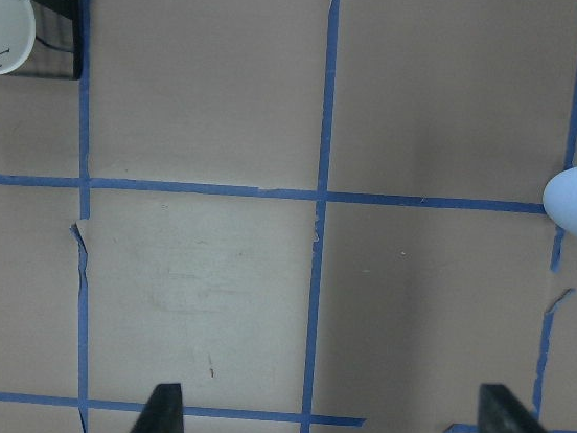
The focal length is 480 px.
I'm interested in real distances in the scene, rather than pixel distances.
The distance separating pixel (573, 92) and pixel (373, 320) is roughly 11.7in.
The direct distance between pixel (468, 378) and pixel (324, 80) works out to 13.4in.
Seen from the camera, pixel (573, 92) lies at a depth of 18.5in.
